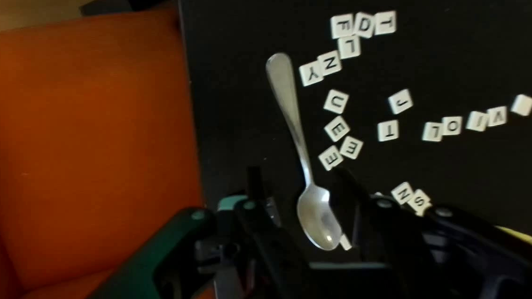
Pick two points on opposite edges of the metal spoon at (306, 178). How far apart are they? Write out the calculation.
Physical size ≈ 19.5 cm
Edge pixels: (270, 58), (328, 250)
Apparent size = √((328 - 270)² + (250 - 58)²) = 201 px
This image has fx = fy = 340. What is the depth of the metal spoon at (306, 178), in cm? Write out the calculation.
Distance = focal length · physical size / apparent size = 340 · 19.5 / 201 = 33.0 cm
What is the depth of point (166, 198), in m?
0.751
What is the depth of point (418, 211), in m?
0.370
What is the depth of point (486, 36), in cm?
34.3
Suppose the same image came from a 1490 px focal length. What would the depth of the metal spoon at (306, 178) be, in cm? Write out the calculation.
Distance = focal length · physical size / apparent size = 1490 · 19.5 / 201 = 144.6 cm
